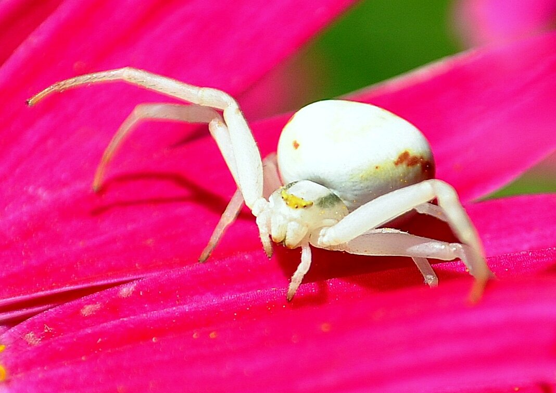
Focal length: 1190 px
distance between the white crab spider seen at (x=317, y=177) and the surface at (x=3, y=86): 1.4 centimetres.
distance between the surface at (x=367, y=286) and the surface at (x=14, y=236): 1.6 centimetres.
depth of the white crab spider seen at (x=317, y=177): 5.1 centimetres.
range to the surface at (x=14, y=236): 5.3 centimetres.
